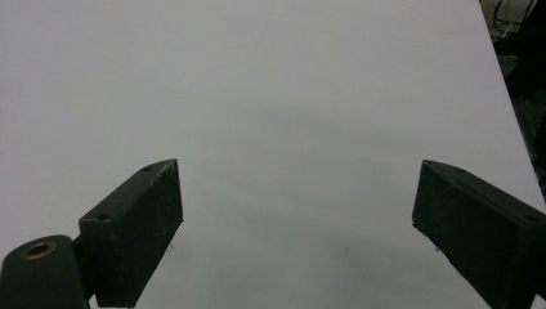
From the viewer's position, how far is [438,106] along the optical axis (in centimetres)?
17.7

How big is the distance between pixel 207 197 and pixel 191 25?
15.6 cm

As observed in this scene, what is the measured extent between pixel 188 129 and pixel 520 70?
33.45 inches

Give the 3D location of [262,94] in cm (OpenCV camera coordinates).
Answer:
(-0.7, -3.8, 17.9)

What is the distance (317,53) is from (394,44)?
0.063m

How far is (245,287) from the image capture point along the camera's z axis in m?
0.114

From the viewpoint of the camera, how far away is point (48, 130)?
0.159 meters

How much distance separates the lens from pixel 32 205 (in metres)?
0.132

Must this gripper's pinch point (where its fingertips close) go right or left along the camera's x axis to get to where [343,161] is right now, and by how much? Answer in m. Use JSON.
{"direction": "right", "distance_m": 0.029}

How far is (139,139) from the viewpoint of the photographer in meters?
0.156

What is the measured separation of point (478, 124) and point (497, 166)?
3.1cm

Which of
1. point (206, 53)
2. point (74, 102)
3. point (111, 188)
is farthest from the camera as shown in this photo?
point (206, 53)

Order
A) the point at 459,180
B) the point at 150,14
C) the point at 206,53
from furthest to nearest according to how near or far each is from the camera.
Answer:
1. the point at 150,14
2. the point at 206,53
3. the point at 459,180

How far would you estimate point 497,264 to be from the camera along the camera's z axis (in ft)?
0.207

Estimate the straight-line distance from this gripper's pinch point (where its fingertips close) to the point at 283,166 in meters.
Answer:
0.036

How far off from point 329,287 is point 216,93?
0.421 ft

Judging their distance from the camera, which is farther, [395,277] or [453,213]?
[395,277]

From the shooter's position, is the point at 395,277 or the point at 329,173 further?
the point at 329,173

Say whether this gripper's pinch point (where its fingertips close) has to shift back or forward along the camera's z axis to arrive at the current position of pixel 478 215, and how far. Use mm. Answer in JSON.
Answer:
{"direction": "back", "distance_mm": 44}

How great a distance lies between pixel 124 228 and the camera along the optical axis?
62 mm

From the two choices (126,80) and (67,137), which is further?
(126,80)

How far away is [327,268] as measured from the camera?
11.9 centimetres

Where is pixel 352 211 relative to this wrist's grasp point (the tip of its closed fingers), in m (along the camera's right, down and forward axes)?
(0.029, 0.021, 0.022)

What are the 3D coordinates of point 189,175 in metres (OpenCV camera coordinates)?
(-0.042, 0.011, 0.144)

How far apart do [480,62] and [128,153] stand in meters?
0.247

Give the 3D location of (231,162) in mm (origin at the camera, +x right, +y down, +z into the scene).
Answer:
(-22, 5, 149)

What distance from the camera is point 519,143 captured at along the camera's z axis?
16.1 centimetres
